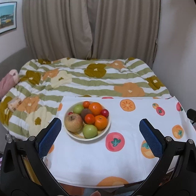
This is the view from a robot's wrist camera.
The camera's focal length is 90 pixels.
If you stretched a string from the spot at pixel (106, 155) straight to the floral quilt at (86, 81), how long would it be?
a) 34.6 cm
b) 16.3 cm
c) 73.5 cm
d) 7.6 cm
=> c) 73.5 cm
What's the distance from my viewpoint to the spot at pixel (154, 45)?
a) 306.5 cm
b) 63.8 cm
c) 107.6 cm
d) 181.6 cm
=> c) 107.6 cm
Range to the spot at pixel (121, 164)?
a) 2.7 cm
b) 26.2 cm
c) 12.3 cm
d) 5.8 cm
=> b) 26.2 cm
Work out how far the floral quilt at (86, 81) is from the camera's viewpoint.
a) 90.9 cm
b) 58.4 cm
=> a) 90.9 cm
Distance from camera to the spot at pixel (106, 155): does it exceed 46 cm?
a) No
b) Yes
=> a) No
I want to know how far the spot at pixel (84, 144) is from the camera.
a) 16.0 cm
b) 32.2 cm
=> b) 32.2 cm
